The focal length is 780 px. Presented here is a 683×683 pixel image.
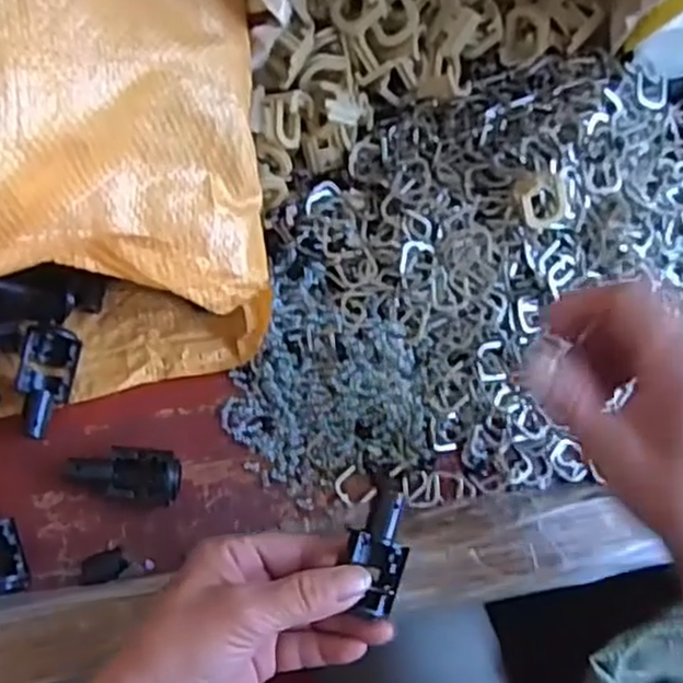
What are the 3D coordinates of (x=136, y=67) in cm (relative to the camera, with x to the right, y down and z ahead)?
(-8.0, -10.2, 32.0)

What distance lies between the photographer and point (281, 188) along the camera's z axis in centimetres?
41.7

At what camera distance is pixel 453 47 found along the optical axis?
16.28 inches

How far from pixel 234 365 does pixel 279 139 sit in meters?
0.110

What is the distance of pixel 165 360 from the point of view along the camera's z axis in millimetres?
393

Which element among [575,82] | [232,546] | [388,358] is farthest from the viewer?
[575,82]

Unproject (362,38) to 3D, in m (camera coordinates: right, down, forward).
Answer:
(0.008, -0.138, 0.405)

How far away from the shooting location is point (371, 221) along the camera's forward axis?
41.7cm

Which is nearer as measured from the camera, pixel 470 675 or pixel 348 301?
pixel 348 301

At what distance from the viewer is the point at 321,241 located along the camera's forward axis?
41.6 centimetres

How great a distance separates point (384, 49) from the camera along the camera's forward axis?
1.353ft

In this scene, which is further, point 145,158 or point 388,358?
point 388,358

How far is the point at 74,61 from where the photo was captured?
30.4 cm

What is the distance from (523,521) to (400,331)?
11.3 cm

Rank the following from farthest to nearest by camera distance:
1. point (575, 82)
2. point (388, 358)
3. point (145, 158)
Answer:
point (575, 82) → point (388, 358) → point (145, 158)

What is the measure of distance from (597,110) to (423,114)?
85mm

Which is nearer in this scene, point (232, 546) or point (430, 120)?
point (232, 546)

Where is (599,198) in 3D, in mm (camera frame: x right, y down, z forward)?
(123, -65, 413)

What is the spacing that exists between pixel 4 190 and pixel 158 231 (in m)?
0.072

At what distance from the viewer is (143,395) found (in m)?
0.391

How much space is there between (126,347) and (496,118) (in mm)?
215

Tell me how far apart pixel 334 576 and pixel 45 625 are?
0.147m

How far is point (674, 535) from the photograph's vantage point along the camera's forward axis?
30.2 cm
